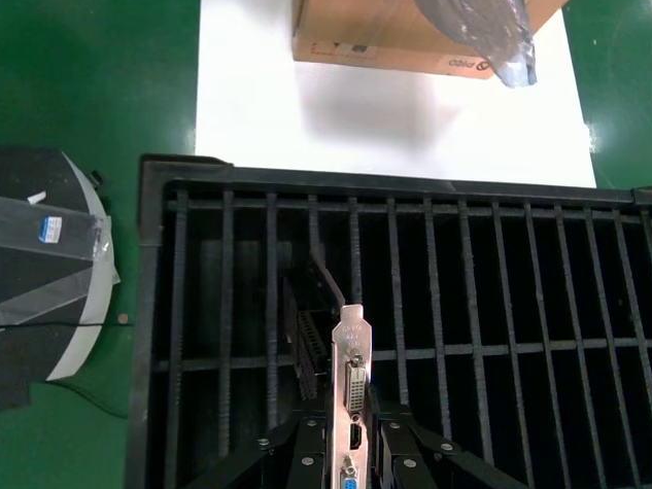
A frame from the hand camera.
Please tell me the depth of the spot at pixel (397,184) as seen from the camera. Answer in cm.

38.7 cm.

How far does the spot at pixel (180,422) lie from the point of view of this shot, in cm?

32.4 cm.

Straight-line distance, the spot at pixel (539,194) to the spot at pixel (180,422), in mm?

404 mm.

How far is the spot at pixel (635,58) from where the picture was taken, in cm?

166.6 cm.

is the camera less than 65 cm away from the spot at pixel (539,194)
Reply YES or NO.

YES.

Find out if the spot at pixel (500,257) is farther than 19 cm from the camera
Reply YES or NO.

YES.

